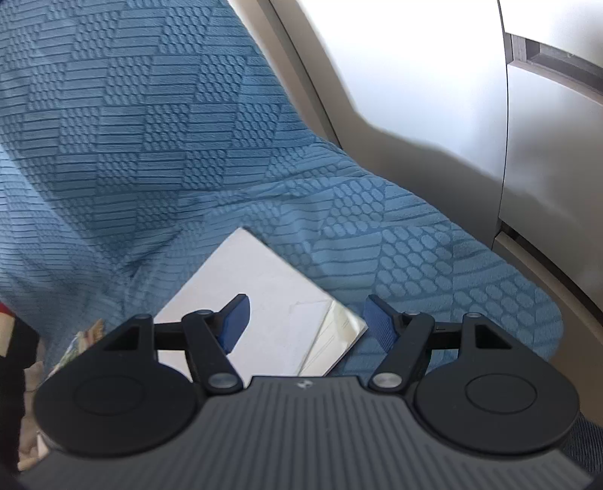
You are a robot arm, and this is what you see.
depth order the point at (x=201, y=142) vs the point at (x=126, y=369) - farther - The point at (x=201, y=142).
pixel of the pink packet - Pink packet not visible.
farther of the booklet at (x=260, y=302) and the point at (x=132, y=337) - The booklet at (x=260, y=302).
